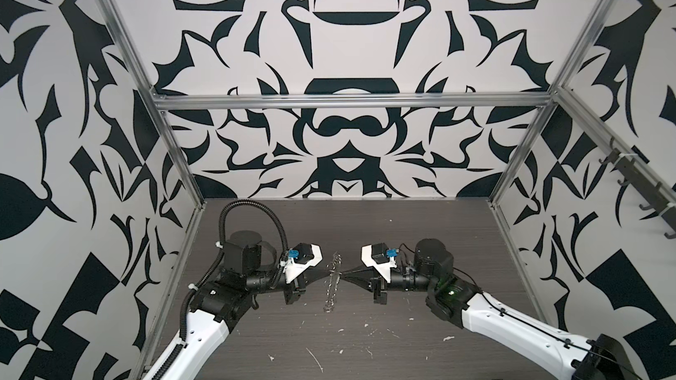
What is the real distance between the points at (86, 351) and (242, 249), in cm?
49.7
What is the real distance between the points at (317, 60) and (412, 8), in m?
0.269
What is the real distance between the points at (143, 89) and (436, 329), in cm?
109.3
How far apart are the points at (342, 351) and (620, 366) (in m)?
0.591
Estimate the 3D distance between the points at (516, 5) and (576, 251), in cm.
65.8
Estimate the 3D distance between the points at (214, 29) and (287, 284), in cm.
69.1
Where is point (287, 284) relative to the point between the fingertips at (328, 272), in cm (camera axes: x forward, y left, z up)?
-6.6, 7.9, -1.7
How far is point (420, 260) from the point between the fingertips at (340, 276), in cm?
17.9
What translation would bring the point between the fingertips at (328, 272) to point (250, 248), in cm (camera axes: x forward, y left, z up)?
-13.2, 13.5, 5.9
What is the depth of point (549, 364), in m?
0.464
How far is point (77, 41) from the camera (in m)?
0.681
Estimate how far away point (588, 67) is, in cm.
83.1
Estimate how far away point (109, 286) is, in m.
0.802
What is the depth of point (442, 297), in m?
0.595
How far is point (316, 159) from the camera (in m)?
1.140
